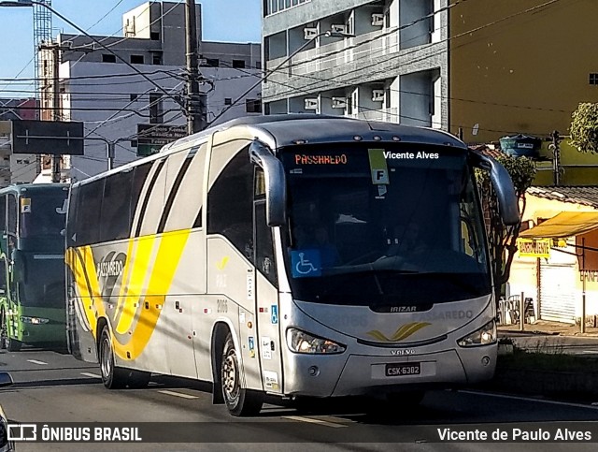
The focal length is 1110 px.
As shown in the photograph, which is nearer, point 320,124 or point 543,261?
point 320,124

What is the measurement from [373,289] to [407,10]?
33.4m

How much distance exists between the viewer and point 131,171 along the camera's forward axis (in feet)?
57.5

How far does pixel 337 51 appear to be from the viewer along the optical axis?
47281 millimetres

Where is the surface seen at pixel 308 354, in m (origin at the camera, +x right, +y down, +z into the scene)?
(0.10, 1.32, 11.41)

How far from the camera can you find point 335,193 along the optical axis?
11914 millimetres

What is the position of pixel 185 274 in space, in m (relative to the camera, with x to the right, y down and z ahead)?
(-1.50, 0.64, 14.62)

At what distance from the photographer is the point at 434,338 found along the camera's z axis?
11742 mm

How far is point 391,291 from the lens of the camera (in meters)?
11.6

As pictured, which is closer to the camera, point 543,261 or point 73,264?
point 73,264

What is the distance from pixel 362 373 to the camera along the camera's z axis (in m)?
11.5

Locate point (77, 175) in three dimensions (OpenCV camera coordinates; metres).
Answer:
(-14.38, -3.27, 71.62)

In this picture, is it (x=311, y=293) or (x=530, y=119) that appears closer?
(x=311, y=293)

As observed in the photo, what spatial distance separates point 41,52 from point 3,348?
1986 inches

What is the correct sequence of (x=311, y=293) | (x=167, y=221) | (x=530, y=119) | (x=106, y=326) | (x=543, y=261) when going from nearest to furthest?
(x=311, y=293)
(x=167, y=221)
(x=106, y=326)
(x=543, y=261)
(x=530, y=119)

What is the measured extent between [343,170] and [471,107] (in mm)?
30580

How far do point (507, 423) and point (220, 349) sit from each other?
361cm

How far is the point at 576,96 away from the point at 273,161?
1340 inches

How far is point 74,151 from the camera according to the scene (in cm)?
4703

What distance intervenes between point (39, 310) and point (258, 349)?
1533 centimetres

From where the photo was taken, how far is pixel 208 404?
14828 millimetres

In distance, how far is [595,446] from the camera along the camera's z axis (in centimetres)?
1055

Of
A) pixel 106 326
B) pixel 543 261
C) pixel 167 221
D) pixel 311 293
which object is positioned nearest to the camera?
pixel 311 293
